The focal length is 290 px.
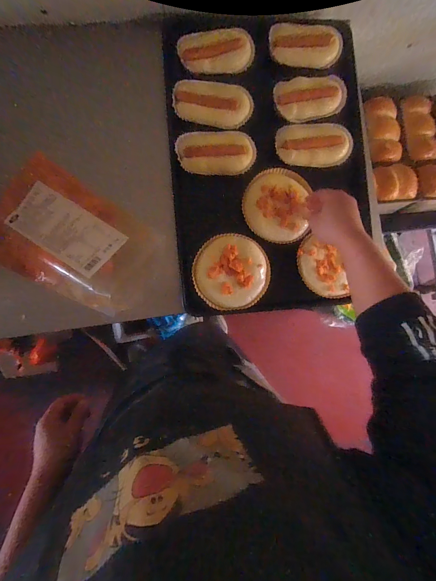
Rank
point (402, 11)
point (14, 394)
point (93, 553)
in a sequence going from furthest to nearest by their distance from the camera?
point (14, 394) > point (402, 11) > point (93, 553)

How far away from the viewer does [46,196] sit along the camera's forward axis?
0.518 meters

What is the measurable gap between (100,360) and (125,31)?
3.943 feet

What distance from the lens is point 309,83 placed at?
23.59 inches

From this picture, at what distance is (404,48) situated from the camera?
75.9 cm

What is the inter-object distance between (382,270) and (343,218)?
103mm

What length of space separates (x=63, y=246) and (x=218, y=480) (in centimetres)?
43.0

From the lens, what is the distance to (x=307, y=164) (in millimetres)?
606

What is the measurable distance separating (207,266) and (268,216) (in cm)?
16.2

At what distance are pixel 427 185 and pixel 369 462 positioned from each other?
85.3 cm

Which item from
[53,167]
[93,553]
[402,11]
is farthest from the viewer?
[402,11]

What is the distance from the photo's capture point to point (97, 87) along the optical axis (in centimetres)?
61.5

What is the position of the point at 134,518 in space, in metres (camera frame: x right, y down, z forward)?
(-0.060, 0.164, 0.209)

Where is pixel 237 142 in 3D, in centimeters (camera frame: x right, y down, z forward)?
(3.9, -29.5, 57.5)

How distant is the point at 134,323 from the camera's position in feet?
4.388

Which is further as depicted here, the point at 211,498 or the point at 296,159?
the point at 296,159

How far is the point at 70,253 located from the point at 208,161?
312mm

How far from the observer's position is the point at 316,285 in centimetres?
58.8

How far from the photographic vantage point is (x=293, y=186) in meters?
0.591

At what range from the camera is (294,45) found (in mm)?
602

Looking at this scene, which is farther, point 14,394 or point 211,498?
point 14,394

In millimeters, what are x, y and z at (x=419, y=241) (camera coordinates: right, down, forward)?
(1098, -270, 1579)
